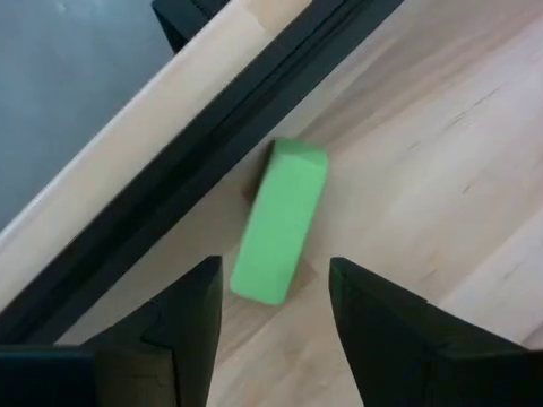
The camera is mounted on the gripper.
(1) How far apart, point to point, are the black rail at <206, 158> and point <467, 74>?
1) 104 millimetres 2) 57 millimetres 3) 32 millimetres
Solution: 1
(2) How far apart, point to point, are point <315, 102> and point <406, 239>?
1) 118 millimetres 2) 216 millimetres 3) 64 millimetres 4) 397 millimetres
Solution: 3
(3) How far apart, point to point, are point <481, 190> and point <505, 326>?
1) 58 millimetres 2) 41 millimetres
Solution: 1
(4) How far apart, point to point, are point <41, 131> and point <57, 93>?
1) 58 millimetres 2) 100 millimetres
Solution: 1
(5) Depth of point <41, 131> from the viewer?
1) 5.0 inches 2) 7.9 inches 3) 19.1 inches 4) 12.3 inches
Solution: 3
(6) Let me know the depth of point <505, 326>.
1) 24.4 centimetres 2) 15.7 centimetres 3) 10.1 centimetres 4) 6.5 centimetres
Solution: 2
